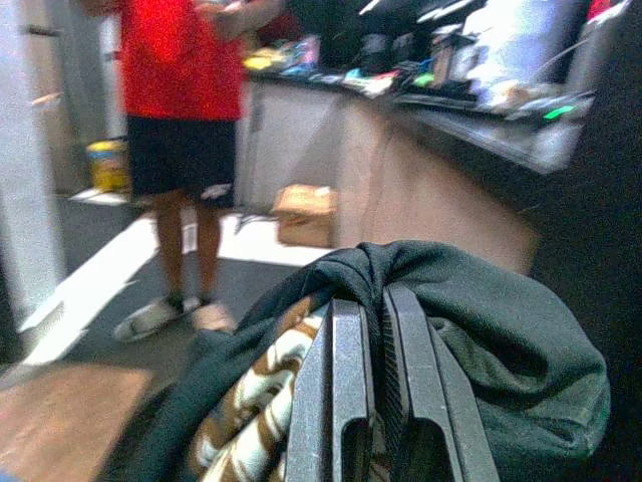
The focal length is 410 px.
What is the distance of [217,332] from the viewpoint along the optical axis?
0.146 m

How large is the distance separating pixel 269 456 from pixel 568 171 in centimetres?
35.3

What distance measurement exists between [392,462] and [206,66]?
1092mm

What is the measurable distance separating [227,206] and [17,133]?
55.2 centimetres

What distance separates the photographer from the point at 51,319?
48.30 inches

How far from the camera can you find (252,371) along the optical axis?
4.14 inches

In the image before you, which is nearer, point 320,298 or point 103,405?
point 320,298

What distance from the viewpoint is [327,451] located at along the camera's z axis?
0.210ft

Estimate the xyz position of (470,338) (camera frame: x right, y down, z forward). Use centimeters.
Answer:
(3.9, 2.6, 10.3)

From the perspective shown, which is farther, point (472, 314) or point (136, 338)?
point (136, 338)

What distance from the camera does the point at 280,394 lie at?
0.093 meters

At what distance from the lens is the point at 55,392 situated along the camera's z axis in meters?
1.015

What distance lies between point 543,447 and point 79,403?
3.823ft

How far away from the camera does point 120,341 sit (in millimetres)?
1217

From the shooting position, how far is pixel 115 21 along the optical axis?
99.0cm

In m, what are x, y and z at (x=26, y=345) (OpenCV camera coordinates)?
(-0.818, 0.300, 1.125)

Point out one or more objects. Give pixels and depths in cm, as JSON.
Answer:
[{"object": "dark green garment", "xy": [501, 340], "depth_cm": 10.1}]

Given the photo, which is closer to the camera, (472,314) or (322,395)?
(322,395)
